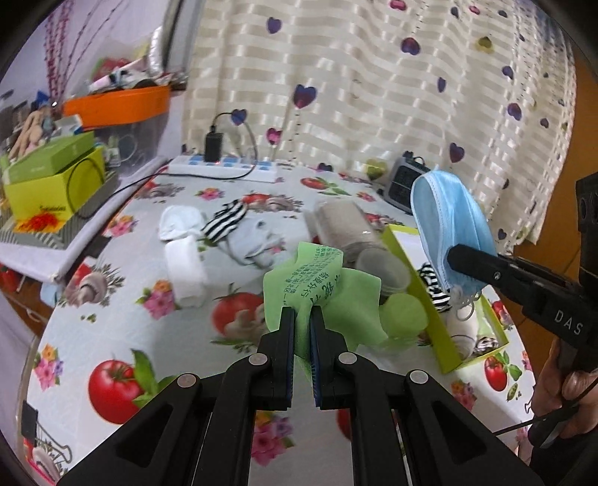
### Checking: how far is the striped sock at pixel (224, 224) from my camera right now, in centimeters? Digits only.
26.4

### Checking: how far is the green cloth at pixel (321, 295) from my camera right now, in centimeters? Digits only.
12.6

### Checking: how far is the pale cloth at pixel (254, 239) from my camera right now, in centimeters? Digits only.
27.0

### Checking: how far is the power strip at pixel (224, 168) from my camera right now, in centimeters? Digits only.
46.7

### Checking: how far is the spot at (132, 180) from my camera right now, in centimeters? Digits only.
41.1

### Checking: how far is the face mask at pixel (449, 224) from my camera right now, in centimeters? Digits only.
12.3

